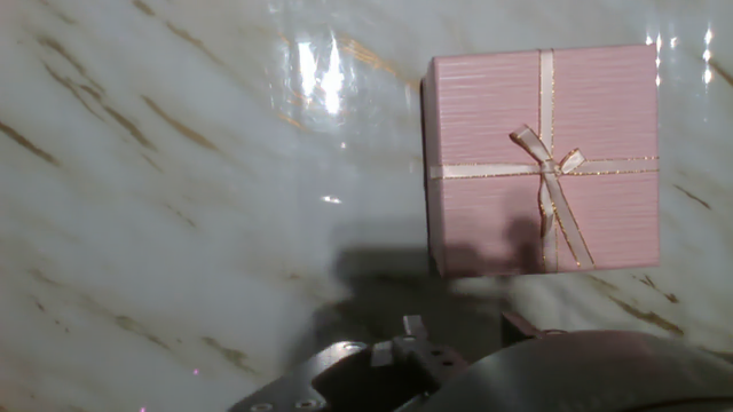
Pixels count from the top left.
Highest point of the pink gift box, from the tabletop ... 3.3 in
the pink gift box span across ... 6.1 in
